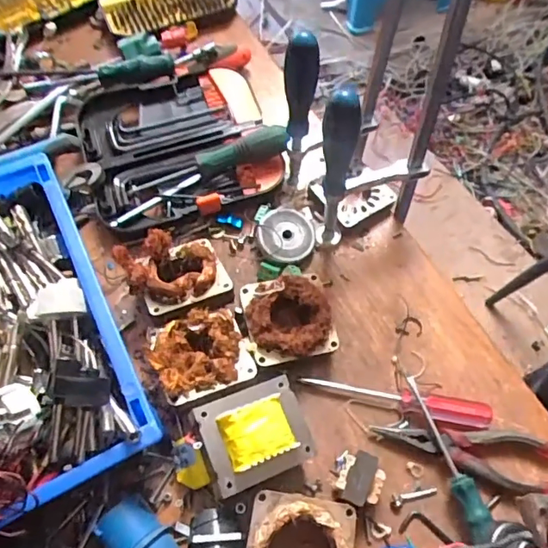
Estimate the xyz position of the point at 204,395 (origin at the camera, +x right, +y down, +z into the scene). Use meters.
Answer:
(-0.060, 0.105, 0.442)

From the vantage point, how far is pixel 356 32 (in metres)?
1.875

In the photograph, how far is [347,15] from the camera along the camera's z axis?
189.3cm

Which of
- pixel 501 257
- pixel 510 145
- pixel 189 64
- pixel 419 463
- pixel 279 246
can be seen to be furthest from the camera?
pixel 510 145

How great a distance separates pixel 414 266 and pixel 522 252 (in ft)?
3.047

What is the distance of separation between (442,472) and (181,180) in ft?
1.321

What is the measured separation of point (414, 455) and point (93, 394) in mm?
277

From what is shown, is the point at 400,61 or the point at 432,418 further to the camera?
the point at 400,61

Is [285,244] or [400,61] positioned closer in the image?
[285,244]

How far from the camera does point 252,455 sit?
15.60 inches

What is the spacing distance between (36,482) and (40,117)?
0.454m

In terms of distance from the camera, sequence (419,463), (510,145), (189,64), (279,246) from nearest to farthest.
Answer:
(419,463), (279,246), (189,64), (510,145)

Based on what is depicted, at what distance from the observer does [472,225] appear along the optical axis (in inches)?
54.55

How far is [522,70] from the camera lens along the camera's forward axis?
174.2 cm

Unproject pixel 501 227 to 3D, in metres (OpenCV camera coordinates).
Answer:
(0.618, -0.127, 1.388)

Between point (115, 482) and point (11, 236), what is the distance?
0.795 feet

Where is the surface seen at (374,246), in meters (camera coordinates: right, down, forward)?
(0.111, -0.030, 0.567)

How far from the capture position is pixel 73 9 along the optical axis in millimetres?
746

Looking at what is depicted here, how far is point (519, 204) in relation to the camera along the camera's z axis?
1452 mm

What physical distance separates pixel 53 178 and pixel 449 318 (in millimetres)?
417

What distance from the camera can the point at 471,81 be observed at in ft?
5.609

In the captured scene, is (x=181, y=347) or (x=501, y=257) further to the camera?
(x=501, y=257)

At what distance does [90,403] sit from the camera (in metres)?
0.375
